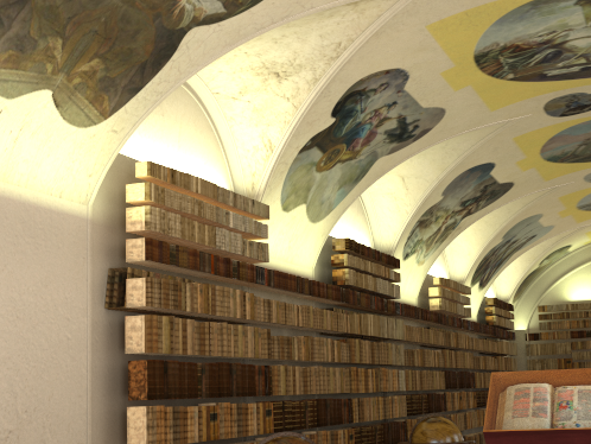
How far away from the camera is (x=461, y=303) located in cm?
3039

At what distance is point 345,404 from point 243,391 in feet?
15.4

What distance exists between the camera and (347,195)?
66.0 feet

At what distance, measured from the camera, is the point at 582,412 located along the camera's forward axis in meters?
9.53

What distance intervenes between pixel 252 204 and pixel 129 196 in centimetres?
322

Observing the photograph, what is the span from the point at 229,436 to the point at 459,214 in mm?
13246

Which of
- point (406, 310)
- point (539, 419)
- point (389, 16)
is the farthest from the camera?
point (406, 310)

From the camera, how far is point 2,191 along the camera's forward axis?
11338mm

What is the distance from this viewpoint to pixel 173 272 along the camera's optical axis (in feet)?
49.3

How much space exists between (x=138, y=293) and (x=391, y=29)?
5490 millimetres

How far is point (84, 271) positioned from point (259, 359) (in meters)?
4.54

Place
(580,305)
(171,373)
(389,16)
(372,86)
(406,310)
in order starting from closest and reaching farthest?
(171,373), (389,16), (372,86), (406,310), (580,305)

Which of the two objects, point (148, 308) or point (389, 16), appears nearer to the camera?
point (148, 308)

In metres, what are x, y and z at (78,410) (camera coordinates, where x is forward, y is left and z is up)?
(12.32, 2.50, -2.18)

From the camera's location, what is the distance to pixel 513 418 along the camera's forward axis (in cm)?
972

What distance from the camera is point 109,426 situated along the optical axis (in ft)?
42.9

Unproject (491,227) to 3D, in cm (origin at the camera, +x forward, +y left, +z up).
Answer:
(3057, -576, -16)

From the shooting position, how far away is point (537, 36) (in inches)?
670

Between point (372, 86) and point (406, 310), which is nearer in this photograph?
point (372, 86)

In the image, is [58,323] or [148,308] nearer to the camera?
[58,323]

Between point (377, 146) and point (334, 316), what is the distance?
324 centimetres

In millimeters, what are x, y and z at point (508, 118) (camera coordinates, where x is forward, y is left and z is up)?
(21315, -4357, 2122)

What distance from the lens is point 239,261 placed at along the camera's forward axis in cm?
1561
